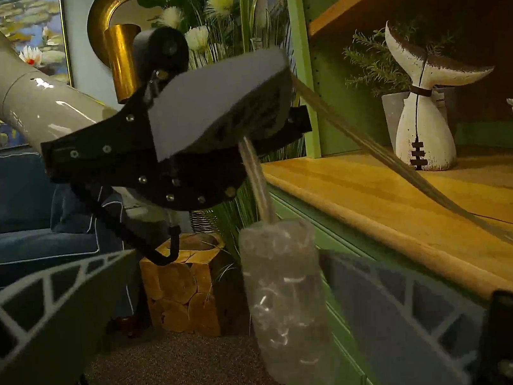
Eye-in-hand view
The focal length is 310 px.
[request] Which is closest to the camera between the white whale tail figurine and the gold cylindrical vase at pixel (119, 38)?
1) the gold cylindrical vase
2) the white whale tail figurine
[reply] 2)
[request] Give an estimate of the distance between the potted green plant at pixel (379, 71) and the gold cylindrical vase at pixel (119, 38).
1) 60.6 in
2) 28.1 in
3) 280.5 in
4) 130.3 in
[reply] 1)
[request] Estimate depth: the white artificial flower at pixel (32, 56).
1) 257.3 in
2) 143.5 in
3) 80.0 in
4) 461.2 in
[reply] 3)
